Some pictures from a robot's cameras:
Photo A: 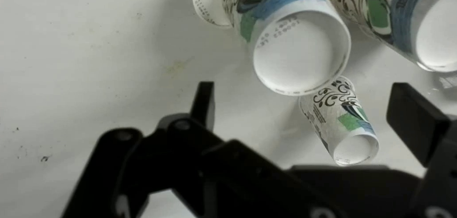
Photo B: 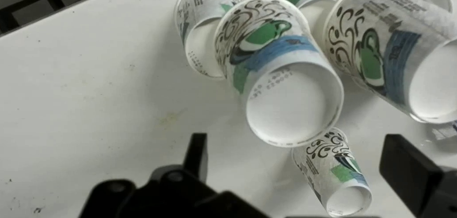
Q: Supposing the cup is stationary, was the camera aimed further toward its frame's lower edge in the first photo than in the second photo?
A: yes
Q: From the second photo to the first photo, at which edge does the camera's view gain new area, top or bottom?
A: bottom
